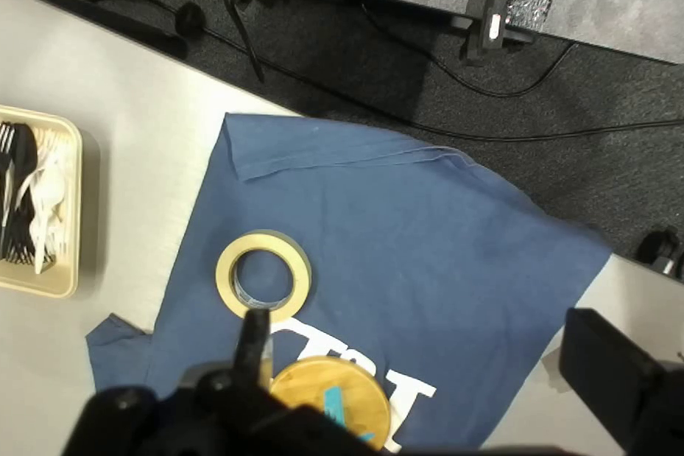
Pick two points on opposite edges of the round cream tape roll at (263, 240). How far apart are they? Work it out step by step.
Real size ≈ 11.4 cm
Edges: (217, 267), (310, 282)
Size in the image = √((310 - 217)² + (282 - 267)²) = 94 px
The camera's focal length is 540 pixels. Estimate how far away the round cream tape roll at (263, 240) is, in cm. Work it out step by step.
Depth = focal length · real size / size in the image = 540 · 11.4 / 94 = 65.5 cm
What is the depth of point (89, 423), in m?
0.101
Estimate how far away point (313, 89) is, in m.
1.349
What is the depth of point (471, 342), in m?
0.645
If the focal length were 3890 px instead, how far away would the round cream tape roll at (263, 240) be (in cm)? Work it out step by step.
Depth = focal length · real size / size in the image = 3890 · 11.4 / 94 = 471.8 cm
